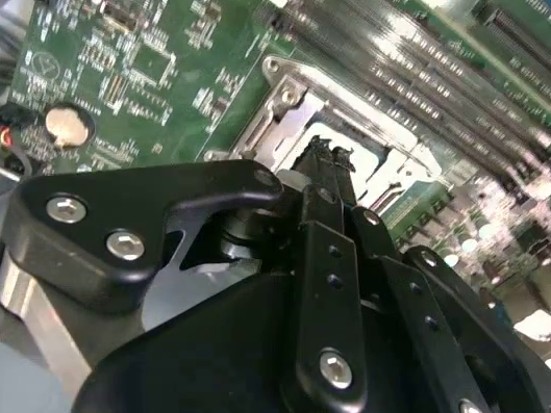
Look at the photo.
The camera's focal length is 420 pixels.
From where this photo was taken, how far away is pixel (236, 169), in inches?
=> approx. 4.5 inches
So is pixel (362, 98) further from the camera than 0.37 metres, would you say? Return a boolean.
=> false
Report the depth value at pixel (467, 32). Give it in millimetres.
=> approx. 163 millimetres
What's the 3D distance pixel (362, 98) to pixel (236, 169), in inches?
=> approx. 3.6 inches
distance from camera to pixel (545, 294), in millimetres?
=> approx. 222 millimetres
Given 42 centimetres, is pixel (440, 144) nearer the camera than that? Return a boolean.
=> true
